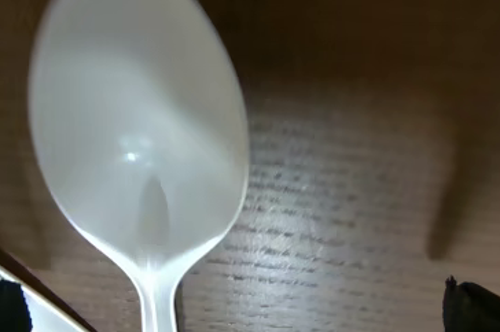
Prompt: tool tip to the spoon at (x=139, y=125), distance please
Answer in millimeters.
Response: approx. 43 mm

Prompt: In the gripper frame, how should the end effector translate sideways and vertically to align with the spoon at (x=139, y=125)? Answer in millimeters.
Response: left by 16 mm, then up by 39 mm

